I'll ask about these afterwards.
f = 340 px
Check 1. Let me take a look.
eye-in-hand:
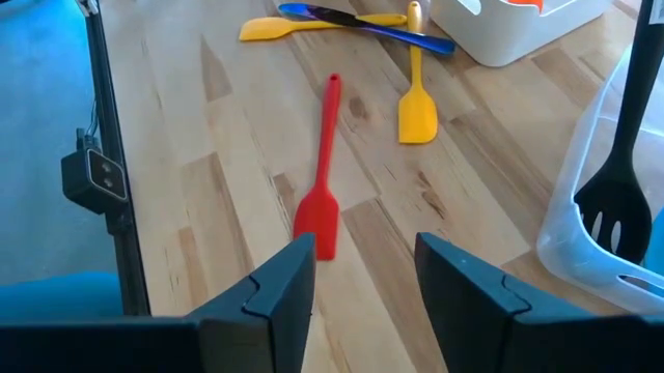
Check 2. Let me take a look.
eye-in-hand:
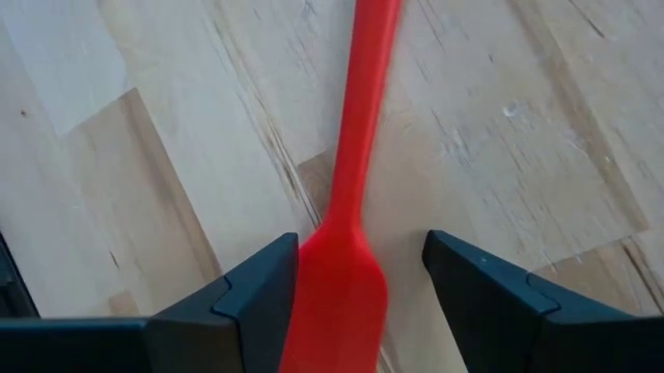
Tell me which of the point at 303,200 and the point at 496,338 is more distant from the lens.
the point at 303,200
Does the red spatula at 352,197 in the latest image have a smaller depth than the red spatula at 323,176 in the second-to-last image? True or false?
true
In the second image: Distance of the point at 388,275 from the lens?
10.6 centimeters
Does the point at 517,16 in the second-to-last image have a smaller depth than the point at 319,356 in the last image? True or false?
false
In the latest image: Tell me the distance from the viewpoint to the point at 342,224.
10.2 centimeters
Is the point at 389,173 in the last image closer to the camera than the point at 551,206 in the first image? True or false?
true
